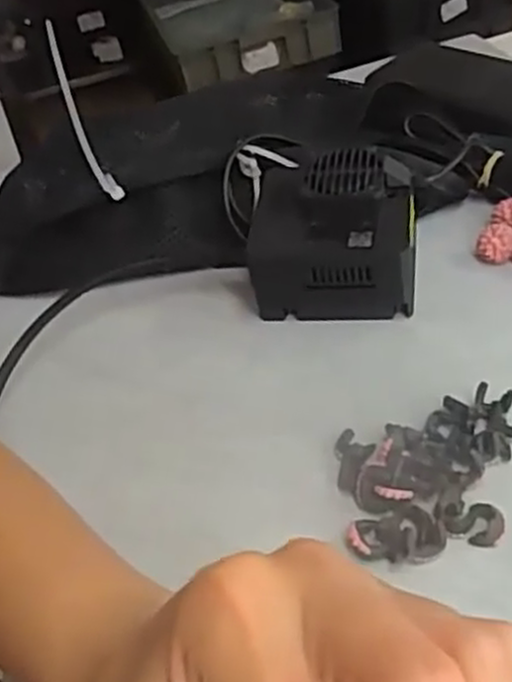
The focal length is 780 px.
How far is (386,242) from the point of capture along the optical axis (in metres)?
0.35

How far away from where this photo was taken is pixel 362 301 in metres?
0.37

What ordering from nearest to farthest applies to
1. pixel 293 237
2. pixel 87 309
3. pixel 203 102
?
1. pixel 293 237
2. pixel 87 309
3. pixel 203 102

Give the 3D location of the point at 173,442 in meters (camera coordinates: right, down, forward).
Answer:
(-0.035, 0.042, 0.350)

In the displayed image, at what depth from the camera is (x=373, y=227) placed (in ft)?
1.18

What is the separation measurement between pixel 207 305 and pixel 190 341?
0.03 metres

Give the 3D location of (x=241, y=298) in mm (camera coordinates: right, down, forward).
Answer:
(-7, -24, 413)

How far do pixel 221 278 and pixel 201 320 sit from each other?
0.103 feet

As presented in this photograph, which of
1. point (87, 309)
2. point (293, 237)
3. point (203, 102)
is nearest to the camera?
point (293, 237)

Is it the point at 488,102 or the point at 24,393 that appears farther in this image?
the point at 488,102

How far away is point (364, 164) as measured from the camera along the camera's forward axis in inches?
14.77

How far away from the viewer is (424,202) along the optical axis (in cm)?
42.3

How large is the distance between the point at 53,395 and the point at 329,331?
13.2cm

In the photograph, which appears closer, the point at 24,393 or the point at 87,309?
the point at 24,393

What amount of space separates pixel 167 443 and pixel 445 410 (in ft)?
0.39

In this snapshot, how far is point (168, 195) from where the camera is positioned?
43.0cm

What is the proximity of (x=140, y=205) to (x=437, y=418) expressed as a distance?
20.5 cm

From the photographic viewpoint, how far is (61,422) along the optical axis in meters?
0.37

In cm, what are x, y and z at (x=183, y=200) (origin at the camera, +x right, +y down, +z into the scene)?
(-4.0, -7.9, 43.1)

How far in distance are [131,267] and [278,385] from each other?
0.13 metres

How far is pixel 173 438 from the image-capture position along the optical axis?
351 mm

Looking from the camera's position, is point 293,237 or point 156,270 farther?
point 156,270

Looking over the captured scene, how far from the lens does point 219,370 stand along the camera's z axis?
0.37 meters
